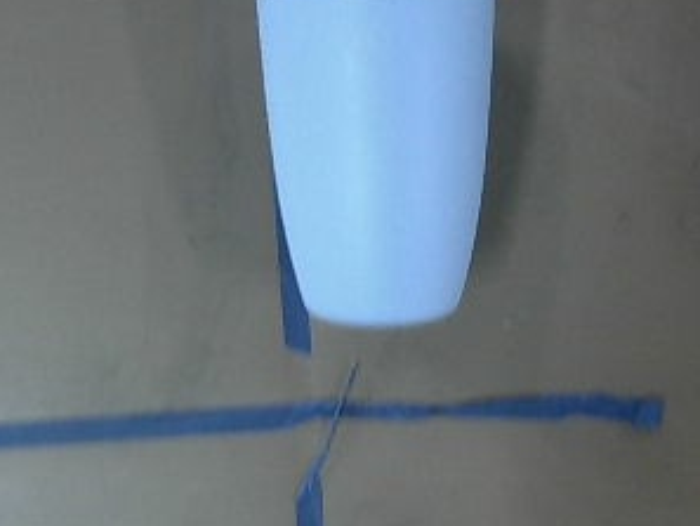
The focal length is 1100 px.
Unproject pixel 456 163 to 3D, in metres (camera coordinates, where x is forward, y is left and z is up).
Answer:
(0.353, -0.034, 0.032)

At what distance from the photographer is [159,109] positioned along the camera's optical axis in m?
0.400

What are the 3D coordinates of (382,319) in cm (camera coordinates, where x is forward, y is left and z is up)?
(36.0, -1.1, -1.9)

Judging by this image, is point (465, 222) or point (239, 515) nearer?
point (465, 222)

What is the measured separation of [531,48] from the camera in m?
0.403

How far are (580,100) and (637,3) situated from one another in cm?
4.0

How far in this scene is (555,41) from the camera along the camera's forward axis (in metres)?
0.403

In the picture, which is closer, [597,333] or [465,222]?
[465,222]

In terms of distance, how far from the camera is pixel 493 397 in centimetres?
41.3

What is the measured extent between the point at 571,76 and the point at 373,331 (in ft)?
0.390

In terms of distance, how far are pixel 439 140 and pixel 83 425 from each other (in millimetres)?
174

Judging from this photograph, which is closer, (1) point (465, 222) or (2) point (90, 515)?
(1) point (465, 222)

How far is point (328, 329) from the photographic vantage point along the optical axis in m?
0.410

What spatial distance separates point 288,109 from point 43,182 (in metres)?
0.108

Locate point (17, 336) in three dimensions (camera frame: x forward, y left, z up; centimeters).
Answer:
(40.6, 12.4, -2.7)

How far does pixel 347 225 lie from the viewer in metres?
0.350

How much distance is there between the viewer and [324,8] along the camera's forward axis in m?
0.332

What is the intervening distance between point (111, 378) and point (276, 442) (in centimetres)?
6.6

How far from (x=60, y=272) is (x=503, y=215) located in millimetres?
166

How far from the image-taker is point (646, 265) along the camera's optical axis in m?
0.410

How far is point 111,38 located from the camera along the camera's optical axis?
398 millimetres
